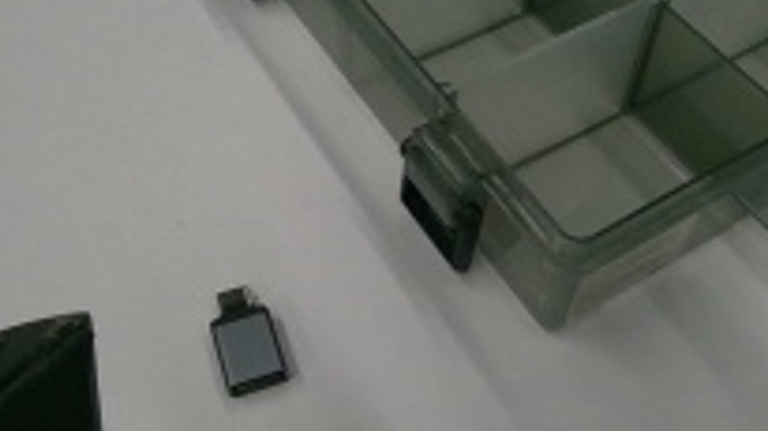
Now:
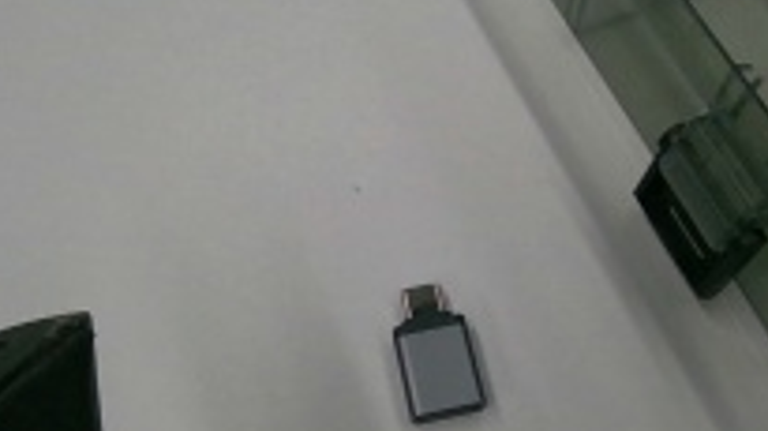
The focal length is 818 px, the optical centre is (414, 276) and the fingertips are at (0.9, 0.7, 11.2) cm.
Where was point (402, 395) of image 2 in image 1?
[220, 375]
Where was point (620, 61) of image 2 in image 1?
[386, 102]
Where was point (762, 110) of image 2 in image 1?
[458, 112]
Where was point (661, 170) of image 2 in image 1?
[407, 174]
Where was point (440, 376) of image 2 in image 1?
[249, 356]
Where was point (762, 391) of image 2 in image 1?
[513, 338]
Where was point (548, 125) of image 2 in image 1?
[335, 158]
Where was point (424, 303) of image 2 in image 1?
[234, 302]
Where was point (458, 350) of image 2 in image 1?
[264, 333]
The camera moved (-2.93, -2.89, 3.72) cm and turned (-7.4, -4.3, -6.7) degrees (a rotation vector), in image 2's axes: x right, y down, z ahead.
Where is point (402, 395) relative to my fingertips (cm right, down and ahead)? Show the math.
Match in image 1: (220, 375)
Lens distortion: small
With the camera's turn undone = (220, 375) rotated by (7.4, 4.3, 6.7) degrees = (281, 249)
Parallax in y = 249 − 395 = -146 px
Pixels from centre = 249 − 276 = -27 px
Depth = (focal length × move down − pixels from centre × move ahead) / parallax = (818 × (-2.89) − (-27) × 3.72) / (-146) = (-2364.02 − (-100.44)) / (-146) = -2263.58 / (-146) = 15.5 cm
Right of the camera = (x − centre x) × depth / focal length = (402 − 414) × 15.5 / 818 = -0.2 cm
Down from the camera = (y − centre y) × depth / focal length = (395 − 276) × 15.5 / 818 = 2.3 cm
From the fingertips = (right, down, depth) − fingertips = (-0.2, 2.3, 15.5) − (0.9, 0.7, 11.2) = (-1.1, 1.6, 4.3) cm
Between the fingers? no
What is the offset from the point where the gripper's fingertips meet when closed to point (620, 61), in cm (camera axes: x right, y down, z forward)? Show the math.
Match in image 1: (386, 102)
Lens distortion: small
With the camera's turn undone = (386, 102) rotated by (7.4, 4.3, 6.7) degrees = (475, -11)
Parallax in x = 475 − 620 = -145 px
Pixels from centre = 475 − 414 = 61 px
Depth = (focal length × move right − pixels from centre × move ahead) / parallax = (818 × (-2.93) − 61 × 3.72) / (-145) = (-2396.74 − 226.92) / (-145) = -2623.66 / (-145) = 18.1 cm
Right of the camera = (x − centre x) × depth / focal length = (620 − 414) × 18.1 / 818 = 4.6 cm
Down from the camera = (y − centre y) × depth / focal length = (61 − 276) × 18.1 / 818 = -4.8 cm
From the fingertips = (right, down, depth) − fingertips = (4.6, -4.8, 18.1) − (0.9, 0.7, 11.2) = (3.7, -5.5, 6.9) cm
Between the fingers? no
